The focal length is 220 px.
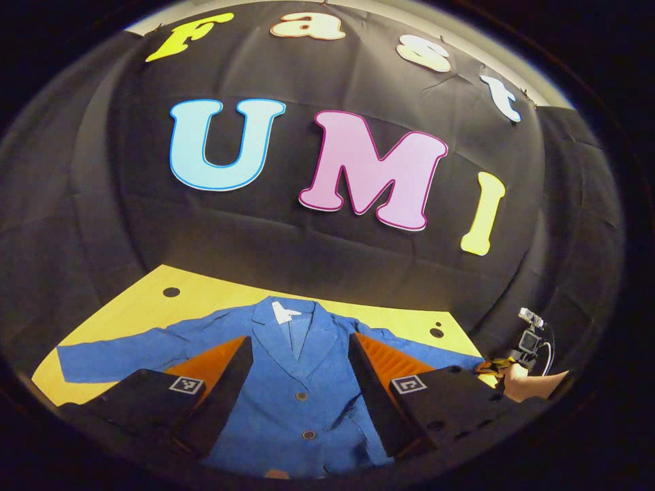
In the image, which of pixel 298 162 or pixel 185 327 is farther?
pixel 298 162

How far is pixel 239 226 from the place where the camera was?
56.4 cm

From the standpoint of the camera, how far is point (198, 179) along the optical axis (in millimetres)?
492

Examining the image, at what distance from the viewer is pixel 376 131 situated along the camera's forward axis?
0.483 meters

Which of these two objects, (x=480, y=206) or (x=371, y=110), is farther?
(x=480, y=206)

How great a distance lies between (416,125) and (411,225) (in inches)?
12.63

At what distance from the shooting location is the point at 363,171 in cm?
52.2

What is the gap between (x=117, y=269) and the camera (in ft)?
1.887

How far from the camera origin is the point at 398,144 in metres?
0.496

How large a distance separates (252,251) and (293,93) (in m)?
0.519

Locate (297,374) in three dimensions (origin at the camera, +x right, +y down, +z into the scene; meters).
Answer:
(-0.051, 0.290, 0.360)

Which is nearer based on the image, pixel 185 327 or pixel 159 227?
pixel 185 327

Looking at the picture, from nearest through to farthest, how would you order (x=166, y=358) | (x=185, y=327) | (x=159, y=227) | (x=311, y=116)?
(x=166, y=358) → (x=185, y=327) → (x=311, y=116) → (x=159, y=227)

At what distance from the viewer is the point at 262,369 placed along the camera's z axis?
1.166 feet

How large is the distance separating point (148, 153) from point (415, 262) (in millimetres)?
912

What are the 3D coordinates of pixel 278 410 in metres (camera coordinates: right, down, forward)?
(-0.070, 0.323, 0.265)

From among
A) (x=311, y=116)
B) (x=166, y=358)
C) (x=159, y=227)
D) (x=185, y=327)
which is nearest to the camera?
(x=166, y=358)

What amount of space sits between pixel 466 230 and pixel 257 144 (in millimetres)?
677

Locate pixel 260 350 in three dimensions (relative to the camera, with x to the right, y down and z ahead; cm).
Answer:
(-14.0, 26.0, 40.8)

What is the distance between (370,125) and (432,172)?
22.0 centimetres

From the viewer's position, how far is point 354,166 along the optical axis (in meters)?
0.516

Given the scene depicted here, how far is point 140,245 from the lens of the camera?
0.567 meters

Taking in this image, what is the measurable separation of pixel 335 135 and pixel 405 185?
234 millimetres
